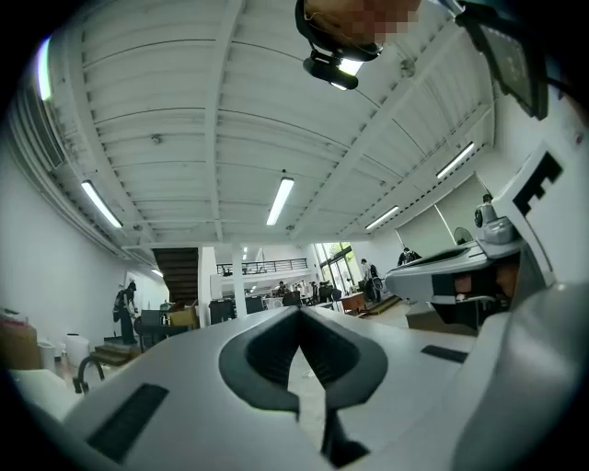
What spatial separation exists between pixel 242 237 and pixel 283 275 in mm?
2753

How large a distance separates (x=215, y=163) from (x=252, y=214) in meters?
1.414

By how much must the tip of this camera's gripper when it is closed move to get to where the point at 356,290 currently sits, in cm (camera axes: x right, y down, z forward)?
(264.6, 233.0, 542.9)

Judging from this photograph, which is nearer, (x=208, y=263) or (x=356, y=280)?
(x=208, y=263)

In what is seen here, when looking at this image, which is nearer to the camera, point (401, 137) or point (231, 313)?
point (401, 137)

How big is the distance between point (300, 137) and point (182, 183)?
1.905m

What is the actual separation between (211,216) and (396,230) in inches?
229.25

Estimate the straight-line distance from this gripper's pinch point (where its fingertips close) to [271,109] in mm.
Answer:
1848

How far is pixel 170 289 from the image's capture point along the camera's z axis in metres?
3.375

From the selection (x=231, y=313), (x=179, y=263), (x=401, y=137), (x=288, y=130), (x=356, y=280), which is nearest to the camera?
(x=288, y=130)

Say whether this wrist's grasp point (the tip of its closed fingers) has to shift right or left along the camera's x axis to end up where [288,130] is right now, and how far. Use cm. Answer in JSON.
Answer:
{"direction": "left", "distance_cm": 9.8}

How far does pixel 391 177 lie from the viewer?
8.448 ft

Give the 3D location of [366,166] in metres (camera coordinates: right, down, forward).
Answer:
(1.309, -1.273, 2.242)

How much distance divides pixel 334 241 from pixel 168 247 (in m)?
5.104

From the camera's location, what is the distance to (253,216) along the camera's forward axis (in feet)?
9.841

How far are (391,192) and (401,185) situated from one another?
1.071 ft

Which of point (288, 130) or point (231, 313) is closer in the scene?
point (288, 130)

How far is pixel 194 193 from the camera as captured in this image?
2.002 metres

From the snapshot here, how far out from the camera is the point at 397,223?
14.644 ft

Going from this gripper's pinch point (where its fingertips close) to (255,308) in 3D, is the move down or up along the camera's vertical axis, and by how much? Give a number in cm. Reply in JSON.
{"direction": "down", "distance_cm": 171.8}

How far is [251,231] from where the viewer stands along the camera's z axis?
3565 millimetres

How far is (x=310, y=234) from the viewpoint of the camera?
4.379 meters

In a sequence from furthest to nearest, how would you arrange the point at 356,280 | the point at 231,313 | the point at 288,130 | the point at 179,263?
the point at 356,280
the point at 179,263
the point at 231,313
the point at 288,130

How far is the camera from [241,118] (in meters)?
1.225

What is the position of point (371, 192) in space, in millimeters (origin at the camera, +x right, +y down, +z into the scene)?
(1812, -1035, 3008)

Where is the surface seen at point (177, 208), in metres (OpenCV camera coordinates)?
(-2.266, -0.526, 2.152)

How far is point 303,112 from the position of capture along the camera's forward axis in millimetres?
1304
